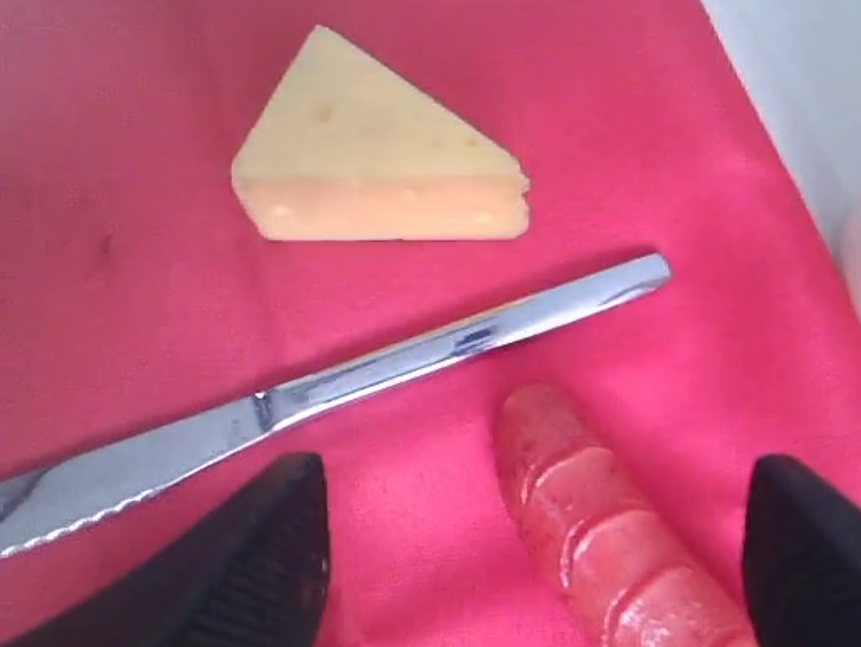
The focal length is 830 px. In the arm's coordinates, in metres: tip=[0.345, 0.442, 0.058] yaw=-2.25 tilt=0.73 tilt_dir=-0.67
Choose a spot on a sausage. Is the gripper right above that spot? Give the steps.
Sausage: at (613, 560)
Where the gripper would land: (535, 547)
Gap right in the image ≈ 0.017 m
Gap up in the image ≈ -0.003 m
Image right, in the arm's axes = (cos(yaw), sin(yaw)) = (cos(-2.25), sin(-2.25)) = (-0.628, -0.778)
Image up, in the arm's axes = (-sin(yaw), cos(yaw)) = (0.778, -0.628)
Move = gap right × image right + gap up × image up = 0.017 × (-0.628, -0.778) + (-0.003) × (0.778, -0.628) = (-0.013, -0.011) m
Goal = tip + move = (0.345, 0.442) + (-0.013, -0.011) = (0.332, 0.431) m
Distance to move = √((-0.013)² + (-0.011)²) = 0.017 m
Lined up (within 0.02 m)? 0.017 < 0.02, so yes
